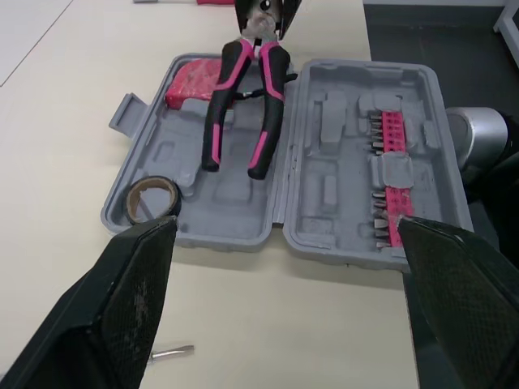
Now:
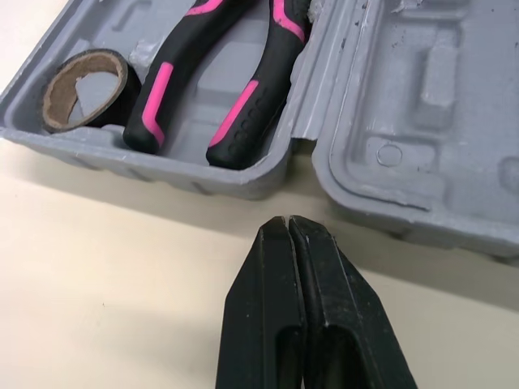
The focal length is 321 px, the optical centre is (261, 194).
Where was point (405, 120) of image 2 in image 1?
[318, 209]
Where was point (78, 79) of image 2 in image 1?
[141, 191]
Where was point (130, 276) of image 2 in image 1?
[194, 298]
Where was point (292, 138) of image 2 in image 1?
[272, 223]
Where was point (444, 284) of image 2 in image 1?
[341, 279]
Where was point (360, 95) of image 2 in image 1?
[298, 202]
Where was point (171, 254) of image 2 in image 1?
[215, 283]
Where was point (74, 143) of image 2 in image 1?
hidden
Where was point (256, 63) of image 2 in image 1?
[244, 182]
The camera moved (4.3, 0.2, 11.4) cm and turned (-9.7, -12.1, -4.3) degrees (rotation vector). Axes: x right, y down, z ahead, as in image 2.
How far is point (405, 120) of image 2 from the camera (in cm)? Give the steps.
In image 1: (318, 209)
Lens distortion: small
With the camera's turn undone = (318, 209) rotated by (9.7, 12.1, 4.3) degrees = (393, 161)
Shift in y = 161 - 120 = 41 px
Pixels from centre = 161 - 194 = -33 px
Depth = (focal length * move down - pixels from centre * move ahead) / shift = (321 * 0.2 - (-33) * 11.4) / 41 = (64.2 - (-376.2)) / 41 = 440.4 / 41 = 10.7 cm
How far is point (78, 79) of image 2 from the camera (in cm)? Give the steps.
In image 1: (141, 191)
Lens distortion: small
With the camera's turn undone = (141, 191) rotated by (9.7, 12.1, 4.3) degrees = (215, 131)
Shift in x = 215 - 78 = 137 px
Pixels from centre = 215 - 261 = -46 px
Depth = (focal length * move right - pixels from centre * move ahead) / shift = (321 * 4.3 - (-46) * 11.4) / 137 = (1380.3 - (-524.4)) / 137 = 1904.7 / 137 = 13.9 cm
